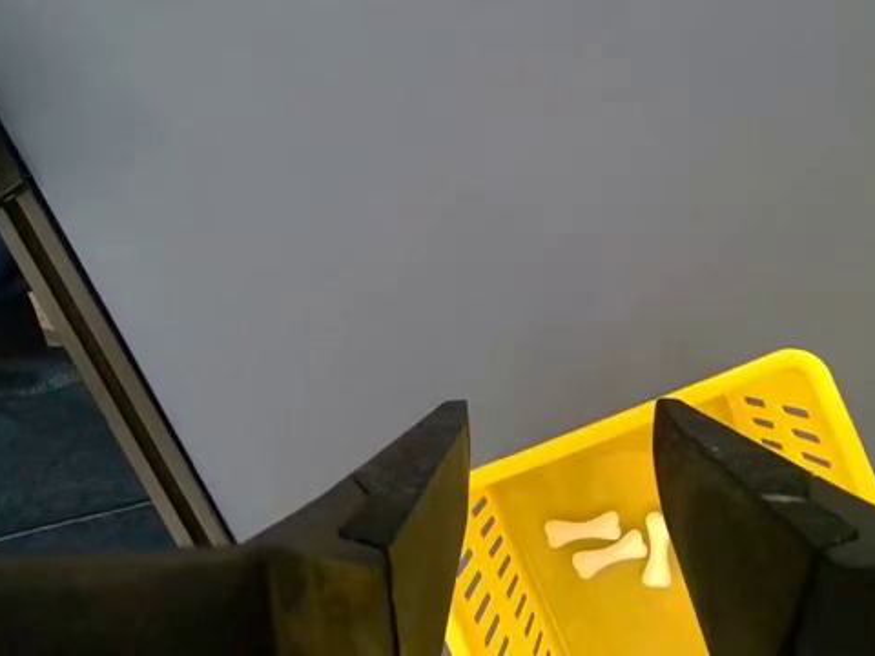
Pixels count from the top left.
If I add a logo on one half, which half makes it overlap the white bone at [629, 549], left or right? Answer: right
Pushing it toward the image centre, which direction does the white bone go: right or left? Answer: left
